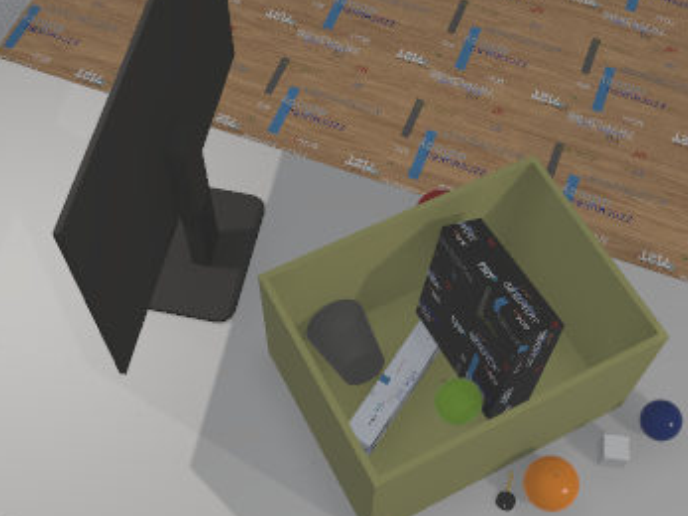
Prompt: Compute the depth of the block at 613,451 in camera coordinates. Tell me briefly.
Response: Around 1.27m.

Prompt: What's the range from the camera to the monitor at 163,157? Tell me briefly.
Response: It's 1.22m away.

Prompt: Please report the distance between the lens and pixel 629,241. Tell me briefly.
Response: About 2.23m from the camera.

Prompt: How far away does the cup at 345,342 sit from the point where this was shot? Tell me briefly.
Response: 1.29m, roughly.

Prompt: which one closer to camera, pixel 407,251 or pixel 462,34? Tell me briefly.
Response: That's pixel 407,251.

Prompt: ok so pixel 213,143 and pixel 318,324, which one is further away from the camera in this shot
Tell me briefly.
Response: Farther: pixel 213,143

